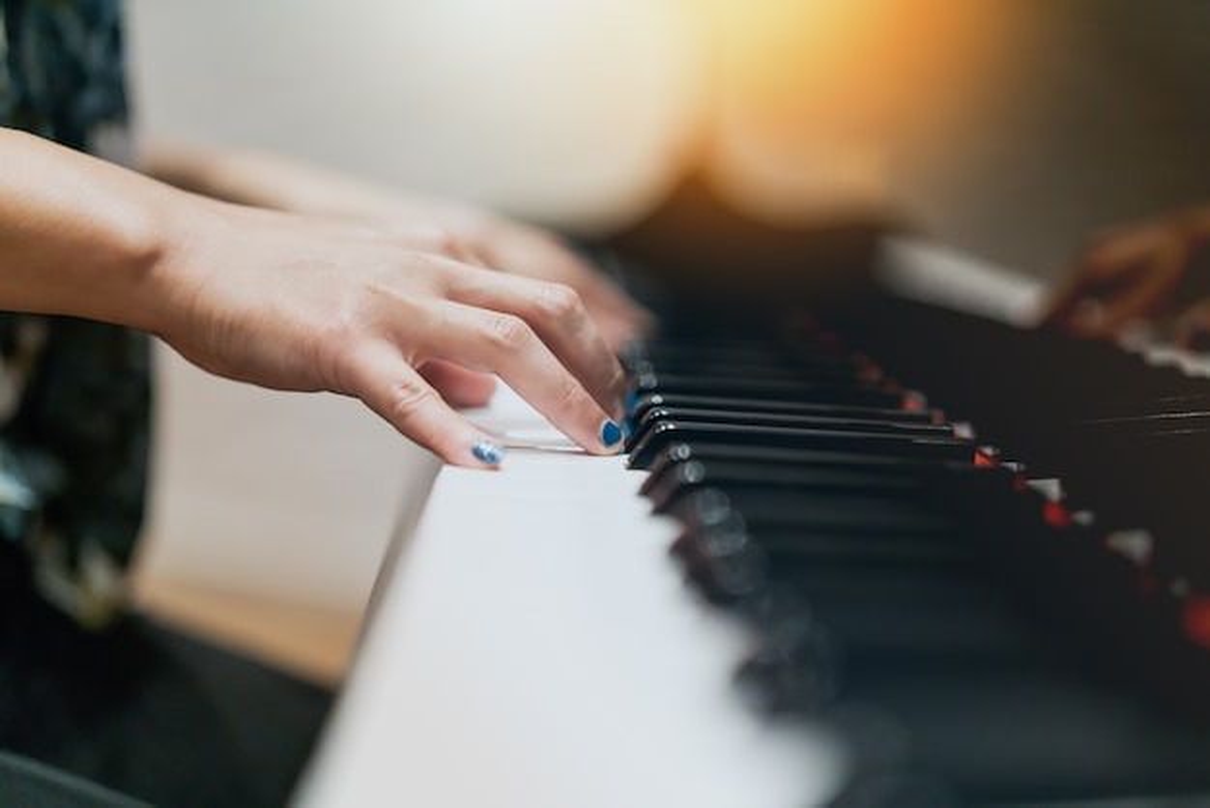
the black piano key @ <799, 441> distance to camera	48.7 centimeters
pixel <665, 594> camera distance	38.8 centimeters
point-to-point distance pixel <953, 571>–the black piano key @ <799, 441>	9.3 centimeters
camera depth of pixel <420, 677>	35.4 centimeters
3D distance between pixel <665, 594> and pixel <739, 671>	3.7 centimeters
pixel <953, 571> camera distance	40.2 centimeters
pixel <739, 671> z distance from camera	35.6 centimeters
